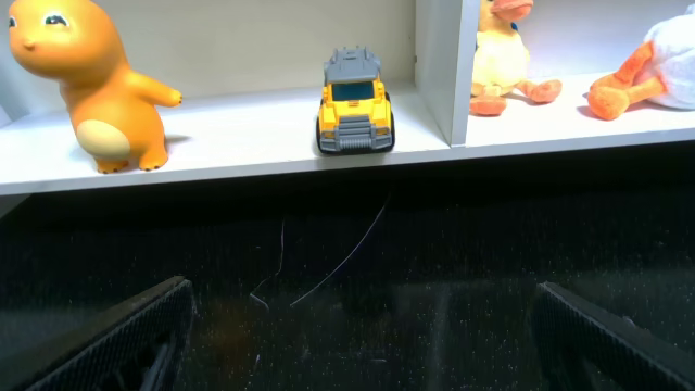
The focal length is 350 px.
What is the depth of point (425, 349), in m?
0.25
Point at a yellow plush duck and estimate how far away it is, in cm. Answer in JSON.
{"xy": [502, 57], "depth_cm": 34.1}
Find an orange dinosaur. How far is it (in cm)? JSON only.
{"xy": [99, 87], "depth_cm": 27.6}
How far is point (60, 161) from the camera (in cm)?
34.5
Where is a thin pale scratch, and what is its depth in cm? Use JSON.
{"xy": [342, 262], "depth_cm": 33.2}
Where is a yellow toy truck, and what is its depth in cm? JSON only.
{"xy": [355, 100], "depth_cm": 29.5}
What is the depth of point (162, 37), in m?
0.43
